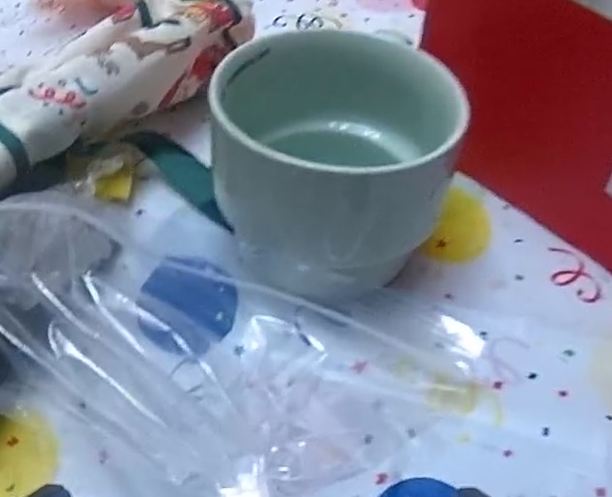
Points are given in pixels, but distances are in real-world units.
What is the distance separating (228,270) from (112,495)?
3.85 inches

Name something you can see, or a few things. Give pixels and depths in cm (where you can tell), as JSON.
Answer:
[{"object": "pale green cup", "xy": [337, 154]}, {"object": "printed bag", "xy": [85, 92], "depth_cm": 24.5}, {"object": "clear plastic bag", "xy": [209, 375]}]

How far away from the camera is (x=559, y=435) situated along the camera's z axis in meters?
0.21

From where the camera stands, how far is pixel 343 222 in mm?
203

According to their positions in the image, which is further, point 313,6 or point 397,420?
point 313,6

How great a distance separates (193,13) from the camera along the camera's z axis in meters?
0.28

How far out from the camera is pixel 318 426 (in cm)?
21.1

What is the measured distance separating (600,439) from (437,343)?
70mm

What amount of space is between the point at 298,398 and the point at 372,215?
0.218ft

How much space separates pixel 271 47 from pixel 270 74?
11 millimetres

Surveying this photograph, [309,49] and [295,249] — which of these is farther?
[309,49]

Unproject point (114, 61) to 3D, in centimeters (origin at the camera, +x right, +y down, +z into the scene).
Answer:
(-7.6, -7.8, 25.5)

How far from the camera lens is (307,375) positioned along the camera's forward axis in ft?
0.73

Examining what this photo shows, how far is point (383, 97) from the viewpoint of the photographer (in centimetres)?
25.4

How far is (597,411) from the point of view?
0.724 feet

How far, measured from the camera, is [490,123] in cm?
27.2

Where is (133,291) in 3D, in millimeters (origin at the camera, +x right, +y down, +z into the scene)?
(-64, 15, 239)

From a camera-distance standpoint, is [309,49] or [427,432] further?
[309,49]
